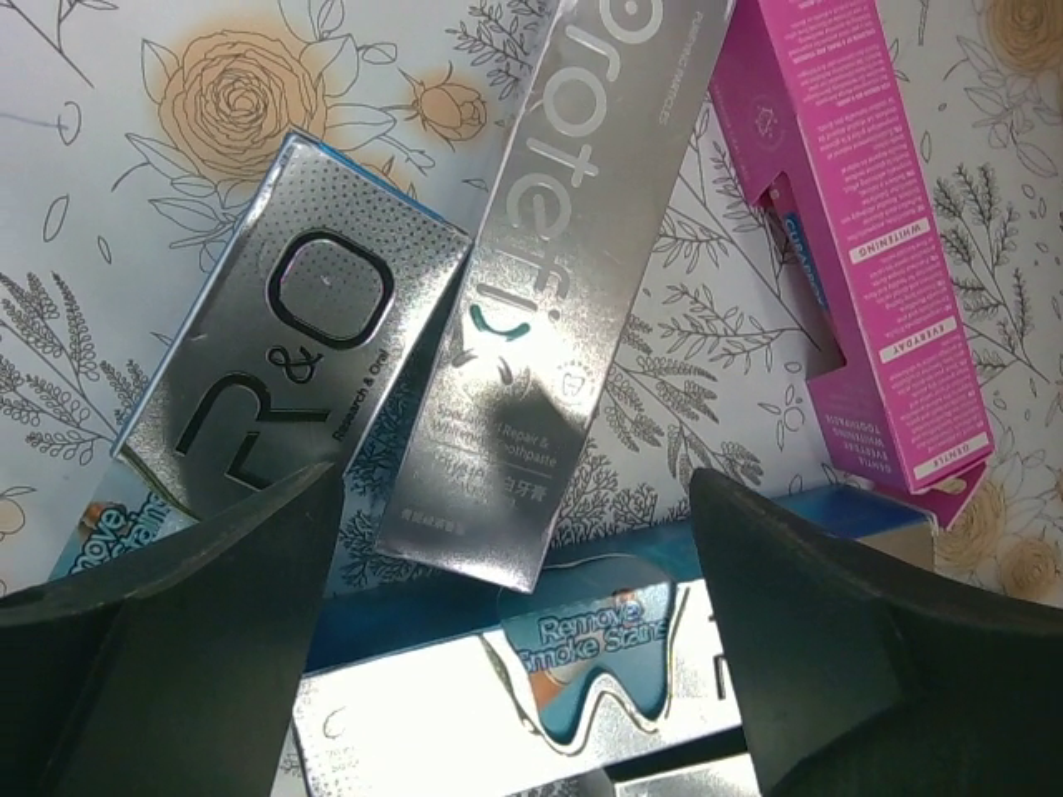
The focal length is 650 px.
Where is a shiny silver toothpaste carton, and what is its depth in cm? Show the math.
Location: (582, 195)
Endpoints: (475, 248), (632, 302)
Size in the image = sqrt((632 - 475)**2 + (302 - 248)**2) = 166 px
True size ~ 4.0 cm
Depth = focal length * true size / size in the image = 650 * 4.0 / 166 = 15.7 cm
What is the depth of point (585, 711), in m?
0.172
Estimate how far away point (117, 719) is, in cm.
7.0
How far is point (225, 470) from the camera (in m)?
0.145
